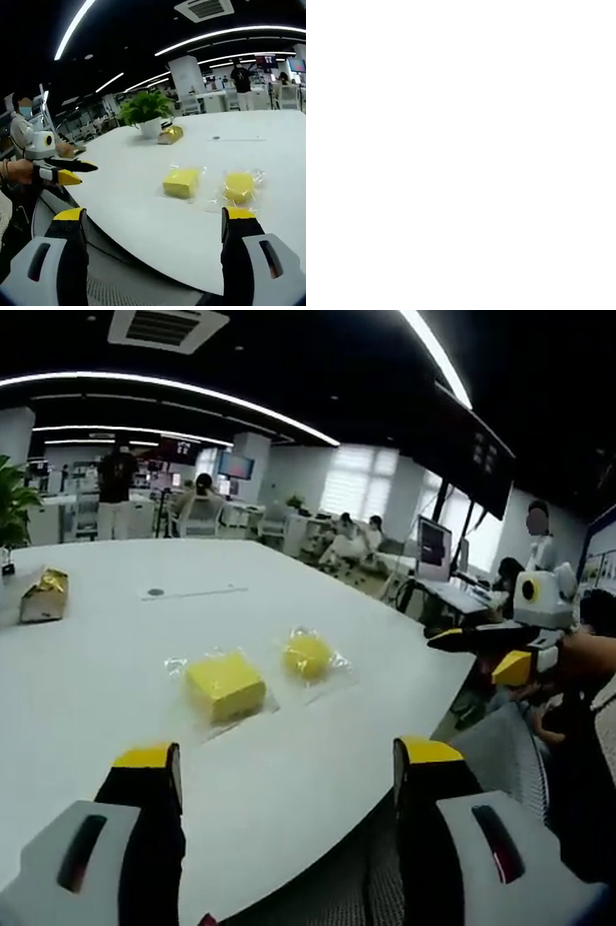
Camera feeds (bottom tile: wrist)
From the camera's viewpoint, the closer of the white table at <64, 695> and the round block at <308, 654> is the white table.
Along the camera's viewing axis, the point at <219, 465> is 3.21 m out.
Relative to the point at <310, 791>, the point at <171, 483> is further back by 2.63 m.
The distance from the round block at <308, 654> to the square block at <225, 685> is 0.16 m.
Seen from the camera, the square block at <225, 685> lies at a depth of 0.31 m.
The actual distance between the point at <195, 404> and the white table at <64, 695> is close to 5.82 m.
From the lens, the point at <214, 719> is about 0.30 m away.
